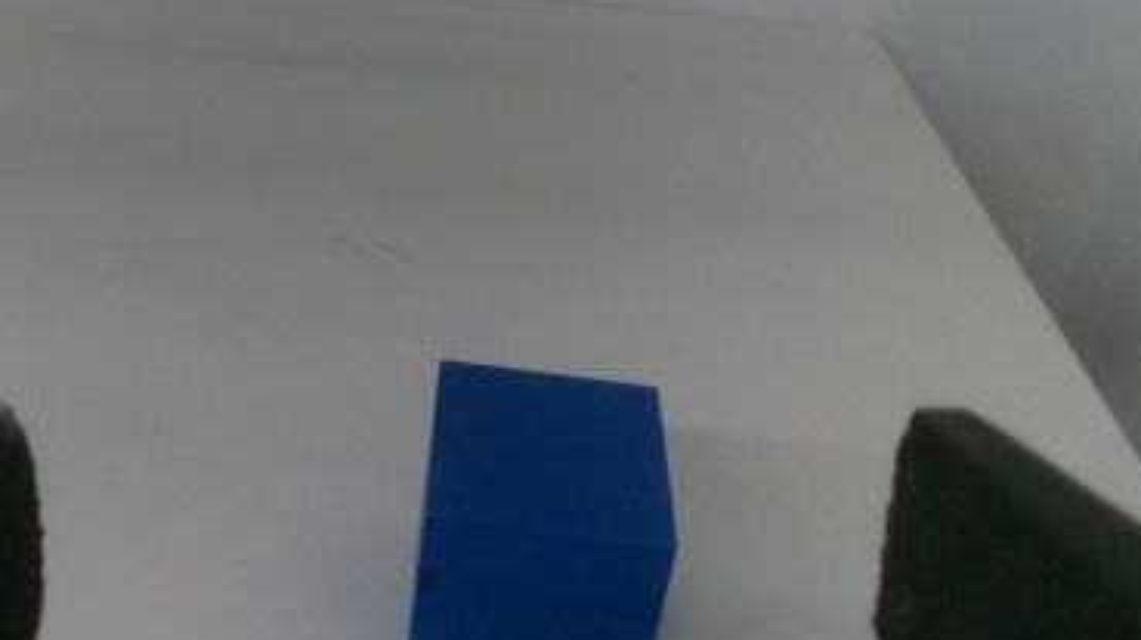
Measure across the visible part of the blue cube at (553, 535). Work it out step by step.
Real size ≈ 4.6 cm
Endpoints: (425, 521), (674, 549)
Apparent size = √((674 - 425)² + (549 - 521)²) = 251 px
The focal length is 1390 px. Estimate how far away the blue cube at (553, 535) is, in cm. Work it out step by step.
Distance = focal length × real size / apparent size = 1390 × 4.6 / 251 = 25.5 cm
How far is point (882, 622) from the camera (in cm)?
11.9
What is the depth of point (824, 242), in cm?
46.8
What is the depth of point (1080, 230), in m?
0.696
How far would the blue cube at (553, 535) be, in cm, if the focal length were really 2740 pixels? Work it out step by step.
Distance = focal length × real size / apparent size = 2740 × 4.6 / 251 = 50.2 cm
